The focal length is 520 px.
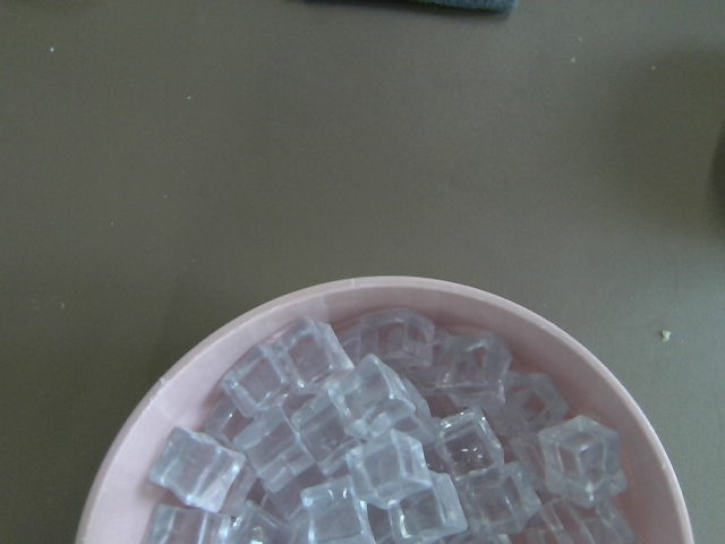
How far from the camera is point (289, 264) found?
10.71 inches

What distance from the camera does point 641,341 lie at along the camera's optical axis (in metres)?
0.28

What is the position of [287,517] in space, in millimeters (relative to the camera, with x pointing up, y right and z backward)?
(-97, -30, -205)

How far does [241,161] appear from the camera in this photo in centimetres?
27.5

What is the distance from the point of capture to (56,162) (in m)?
0.27

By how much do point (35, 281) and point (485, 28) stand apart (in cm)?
27.2

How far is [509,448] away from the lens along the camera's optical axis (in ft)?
0.70

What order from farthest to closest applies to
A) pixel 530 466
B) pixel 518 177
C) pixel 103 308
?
pixel 518 177, pixel 103 308, pixel 530 466

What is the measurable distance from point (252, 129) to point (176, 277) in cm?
8.6

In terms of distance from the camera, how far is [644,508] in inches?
7.33

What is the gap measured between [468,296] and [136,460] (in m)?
0.13

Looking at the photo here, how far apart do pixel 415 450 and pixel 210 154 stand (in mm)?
179

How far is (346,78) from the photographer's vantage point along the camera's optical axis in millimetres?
282

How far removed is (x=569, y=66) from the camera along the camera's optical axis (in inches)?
11.47

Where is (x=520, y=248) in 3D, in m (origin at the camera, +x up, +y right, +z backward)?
(0.012, 0.084, -0.281)

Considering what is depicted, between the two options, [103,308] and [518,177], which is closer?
[103,308]

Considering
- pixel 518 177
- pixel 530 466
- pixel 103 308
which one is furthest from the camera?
pixel 518 177

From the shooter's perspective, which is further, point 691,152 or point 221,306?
point 691,152

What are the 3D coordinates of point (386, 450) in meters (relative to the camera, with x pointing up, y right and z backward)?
(-0.070, 0.009, -0.204)

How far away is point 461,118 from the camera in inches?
11.20

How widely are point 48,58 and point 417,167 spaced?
0.661 feet

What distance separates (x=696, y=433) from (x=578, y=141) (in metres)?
0.17
